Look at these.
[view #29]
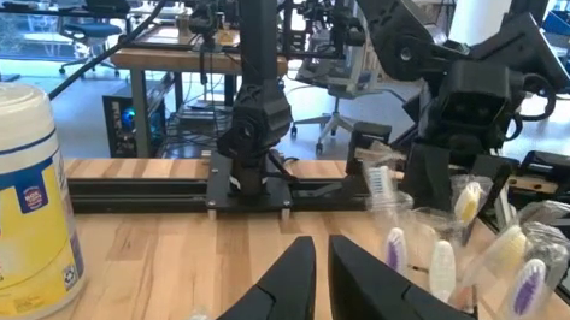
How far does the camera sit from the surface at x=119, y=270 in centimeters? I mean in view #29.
45.1 centimeters.
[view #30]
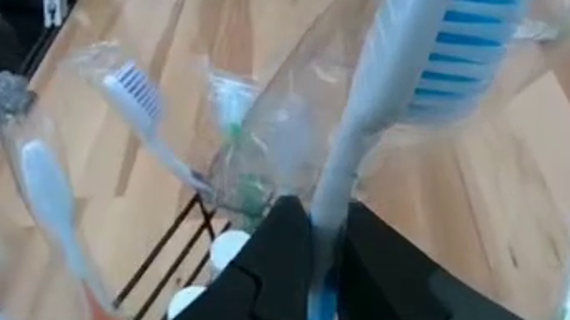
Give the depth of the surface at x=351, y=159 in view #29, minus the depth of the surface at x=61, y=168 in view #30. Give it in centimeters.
18.2 centimeters.
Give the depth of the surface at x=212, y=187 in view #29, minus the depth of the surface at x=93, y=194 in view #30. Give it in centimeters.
17.2 centimeters.
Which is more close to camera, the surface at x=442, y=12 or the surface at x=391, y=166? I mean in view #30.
The surface at x=442, y=12.
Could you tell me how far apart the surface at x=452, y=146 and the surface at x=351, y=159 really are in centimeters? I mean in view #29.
9.1 centimeters.
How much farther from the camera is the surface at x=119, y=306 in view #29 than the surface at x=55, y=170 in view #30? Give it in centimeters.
21.1 centimeters.
